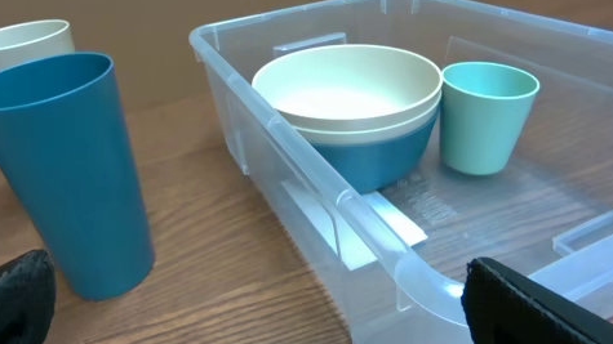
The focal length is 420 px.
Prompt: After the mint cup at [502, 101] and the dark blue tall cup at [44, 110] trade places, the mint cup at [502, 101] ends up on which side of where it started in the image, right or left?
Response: left

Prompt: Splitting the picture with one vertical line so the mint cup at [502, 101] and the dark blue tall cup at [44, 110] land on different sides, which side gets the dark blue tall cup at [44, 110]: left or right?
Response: left

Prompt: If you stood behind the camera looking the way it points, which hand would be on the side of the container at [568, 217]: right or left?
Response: right

